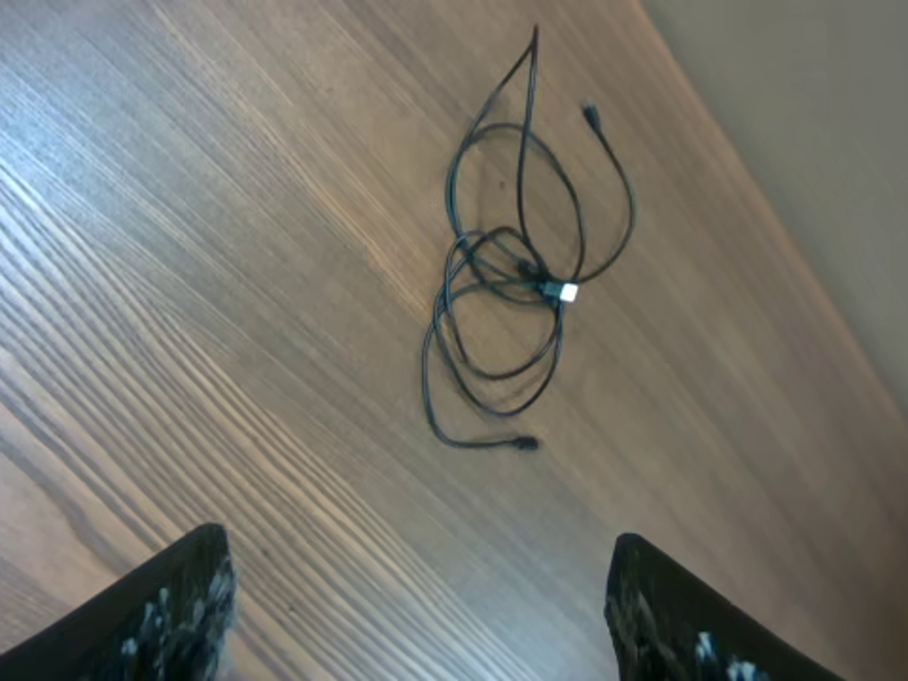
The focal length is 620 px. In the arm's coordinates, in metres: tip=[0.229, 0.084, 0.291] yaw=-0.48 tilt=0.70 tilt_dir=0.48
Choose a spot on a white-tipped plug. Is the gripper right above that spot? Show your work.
White-tipped plug: pixel (566, 294)
Where the gripper would land: (206, 439)
Error right in the image ≈ 0.262 m
Error up in the image ≈ 0.109 m
Image right, in the arm's axes = (cos(yaw), sin(yaw)) = (cos(-0.48), sin(-0.48)) = (0.887, -0.462)
Image up, in the arm's axes = (-sin(yaw), cos(yaw)) = (0.462, 0.887)
Move = error right × image right + error up × image up = 0.262 × (0.887, -0.462) + 0.109 × (0.462, 0.887) = (0.283, -0.024) m
Goal = tip + move = (0.229, 0.084) + (0.283, -0.024) = (0.512, 0.060) m
Distance to move = √(0.283² + (-0.024)²) = 0.284 m
Lined up (within 0.02 m)? 0.284 ≥ 0.02, so no
